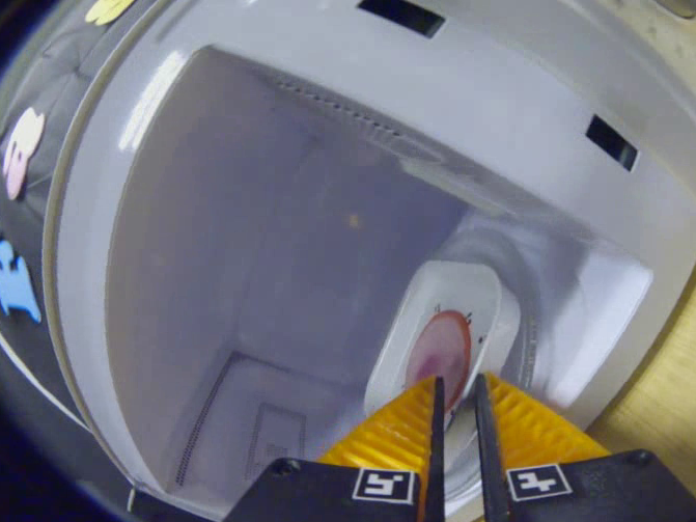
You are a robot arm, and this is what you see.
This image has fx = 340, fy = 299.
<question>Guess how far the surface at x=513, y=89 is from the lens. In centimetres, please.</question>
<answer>7 centimetres</answer>
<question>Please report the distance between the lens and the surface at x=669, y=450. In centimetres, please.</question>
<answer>7 centimetres</answer>
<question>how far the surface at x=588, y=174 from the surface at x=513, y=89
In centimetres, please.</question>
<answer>4 centimetres</answer>
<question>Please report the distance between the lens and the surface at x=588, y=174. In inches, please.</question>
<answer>3 inches</answer>
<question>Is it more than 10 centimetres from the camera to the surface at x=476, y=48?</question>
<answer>No</answer>
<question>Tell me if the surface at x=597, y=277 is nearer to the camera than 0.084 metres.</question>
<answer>No</answer>
